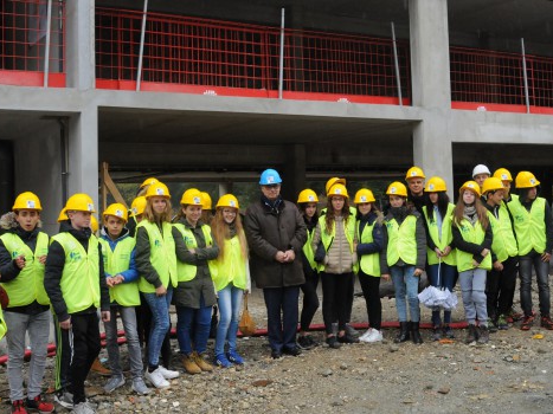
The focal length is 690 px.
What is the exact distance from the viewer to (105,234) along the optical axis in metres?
6.51

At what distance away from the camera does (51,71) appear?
10.2 meters

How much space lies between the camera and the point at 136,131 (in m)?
12.6

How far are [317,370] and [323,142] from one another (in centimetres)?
965

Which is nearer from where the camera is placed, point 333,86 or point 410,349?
point 410,349

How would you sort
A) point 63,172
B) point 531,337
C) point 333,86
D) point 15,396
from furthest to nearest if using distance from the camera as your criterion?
point 333,86 → point 63,172 → point 531,337 → point 15,396

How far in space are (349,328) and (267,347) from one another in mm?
976

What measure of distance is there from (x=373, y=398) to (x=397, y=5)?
10.7 m

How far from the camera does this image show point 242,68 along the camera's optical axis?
47.6 ft

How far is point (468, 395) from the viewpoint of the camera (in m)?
5.91

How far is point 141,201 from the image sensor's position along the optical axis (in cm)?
711

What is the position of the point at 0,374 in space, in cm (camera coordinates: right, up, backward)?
(-286, -173, -724)

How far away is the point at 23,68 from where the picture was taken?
11.5 metres

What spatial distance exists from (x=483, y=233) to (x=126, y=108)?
491 cm

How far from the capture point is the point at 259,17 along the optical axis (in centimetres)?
1451

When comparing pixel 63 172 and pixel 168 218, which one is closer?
pixel 168 218

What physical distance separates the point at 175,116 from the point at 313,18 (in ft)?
18.8

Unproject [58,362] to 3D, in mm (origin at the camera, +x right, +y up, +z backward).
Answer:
(-1823, -1304, -5841)

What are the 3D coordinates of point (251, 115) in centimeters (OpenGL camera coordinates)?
(-38, 140, -1056)

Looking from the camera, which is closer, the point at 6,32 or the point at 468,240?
the point at 468,240

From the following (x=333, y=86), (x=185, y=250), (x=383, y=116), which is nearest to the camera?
(x=185, y=250)

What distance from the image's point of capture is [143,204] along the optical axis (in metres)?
7.10

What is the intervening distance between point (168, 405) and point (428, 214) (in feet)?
12.1
